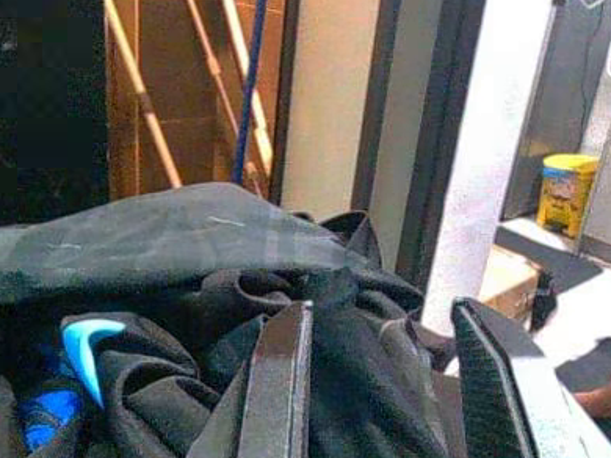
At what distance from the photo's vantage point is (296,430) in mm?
77

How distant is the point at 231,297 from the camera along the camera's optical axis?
9.04 inches

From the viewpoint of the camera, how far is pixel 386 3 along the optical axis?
0.894 m

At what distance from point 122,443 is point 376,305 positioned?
0.119 metres

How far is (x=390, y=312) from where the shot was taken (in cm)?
25.9

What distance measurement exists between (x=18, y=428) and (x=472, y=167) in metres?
0.987

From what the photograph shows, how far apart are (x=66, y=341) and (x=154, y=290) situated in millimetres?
42

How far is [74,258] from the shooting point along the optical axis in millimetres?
232

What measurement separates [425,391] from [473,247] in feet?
3.283

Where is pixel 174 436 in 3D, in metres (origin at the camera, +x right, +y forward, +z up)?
(-0.037, 0.179, -0.059)

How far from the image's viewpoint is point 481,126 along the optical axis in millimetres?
1068

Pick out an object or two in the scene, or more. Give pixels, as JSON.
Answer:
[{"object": "ladder", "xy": [135, 72]}]

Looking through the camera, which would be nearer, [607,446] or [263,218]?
[607,446]

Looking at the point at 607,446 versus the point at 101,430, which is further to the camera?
the point at 101,430

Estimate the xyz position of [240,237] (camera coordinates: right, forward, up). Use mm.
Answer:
(-27, 263, -4)

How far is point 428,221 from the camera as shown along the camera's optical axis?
108.2cm

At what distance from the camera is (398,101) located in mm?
992

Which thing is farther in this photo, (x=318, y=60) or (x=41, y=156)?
(x=318, y=60)
